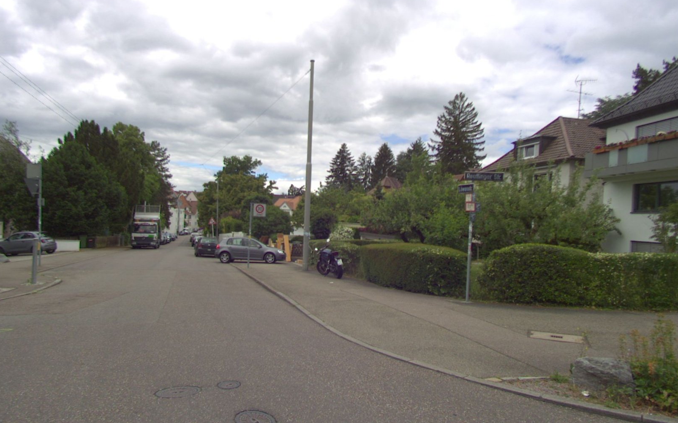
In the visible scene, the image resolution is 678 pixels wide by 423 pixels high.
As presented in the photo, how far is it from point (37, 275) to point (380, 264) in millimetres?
10507

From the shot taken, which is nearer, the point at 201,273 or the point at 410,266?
the point at 410,266

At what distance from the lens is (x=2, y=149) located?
1222 inches

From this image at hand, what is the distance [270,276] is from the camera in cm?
1500

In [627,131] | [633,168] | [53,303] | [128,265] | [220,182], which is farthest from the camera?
[220,182]

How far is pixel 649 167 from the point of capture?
19.1 m

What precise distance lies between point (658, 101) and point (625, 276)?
51.0 feet

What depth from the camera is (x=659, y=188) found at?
23222 millimetres

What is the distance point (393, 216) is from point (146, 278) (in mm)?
9362

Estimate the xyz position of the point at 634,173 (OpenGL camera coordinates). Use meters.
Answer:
(13.92, 1.72, -21.02)

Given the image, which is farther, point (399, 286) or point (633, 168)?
point (633, 168)

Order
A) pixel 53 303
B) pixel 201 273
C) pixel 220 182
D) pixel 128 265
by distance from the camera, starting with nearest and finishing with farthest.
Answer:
pixel 53 303
pixel 201 273
pixel 128 265
pixel 220 182

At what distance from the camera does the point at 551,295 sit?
357 inches

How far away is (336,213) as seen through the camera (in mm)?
31117

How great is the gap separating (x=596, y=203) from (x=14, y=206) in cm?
3662

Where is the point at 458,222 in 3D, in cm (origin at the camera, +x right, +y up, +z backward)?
(397, -37, -1438)

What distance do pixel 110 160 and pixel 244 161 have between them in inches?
1312

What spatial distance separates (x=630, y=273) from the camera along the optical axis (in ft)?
28.9

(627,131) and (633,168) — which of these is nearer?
(633,168)

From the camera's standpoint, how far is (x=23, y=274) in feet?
41.9

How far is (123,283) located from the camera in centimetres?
1150

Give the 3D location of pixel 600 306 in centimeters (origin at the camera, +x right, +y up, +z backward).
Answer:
(523, -186, -882)

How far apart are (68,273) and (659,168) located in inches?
965
